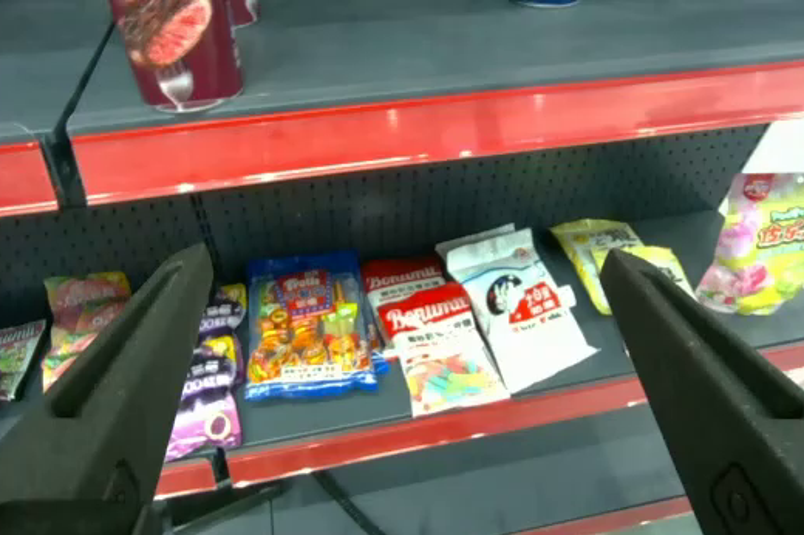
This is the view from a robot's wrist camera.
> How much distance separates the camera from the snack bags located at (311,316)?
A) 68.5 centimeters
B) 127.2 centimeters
A
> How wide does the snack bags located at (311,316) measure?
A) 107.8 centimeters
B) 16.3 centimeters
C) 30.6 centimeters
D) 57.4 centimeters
B
